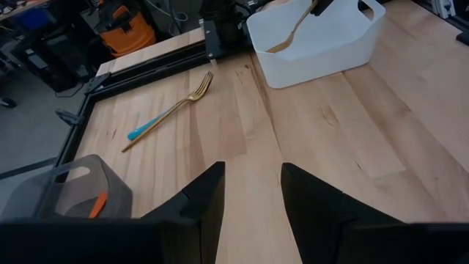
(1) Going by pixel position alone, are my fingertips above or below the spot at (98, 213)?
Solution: In the frame, the fingertips are above the spot at (98, 213).
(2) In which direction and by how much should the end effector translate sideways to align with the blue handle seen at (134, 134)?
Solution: About 0.205 m left, I think.
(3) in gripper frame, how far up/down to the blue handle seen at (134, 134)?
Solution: Go 0.099 m down.
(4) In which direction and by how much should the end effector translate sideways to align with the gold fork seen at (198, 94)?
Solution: About 0.086 m left, I think.
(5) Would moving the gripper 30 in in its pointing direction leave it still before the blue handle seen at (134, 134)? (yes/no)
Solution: No.
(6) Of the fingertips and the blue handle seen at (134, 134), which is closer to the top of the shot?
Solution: The blue handle seen at (134, 134) is nearer the top of the shot than the fingertips.
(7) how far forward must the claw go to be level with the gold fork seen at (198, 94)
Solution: Approx. 0.370 m.
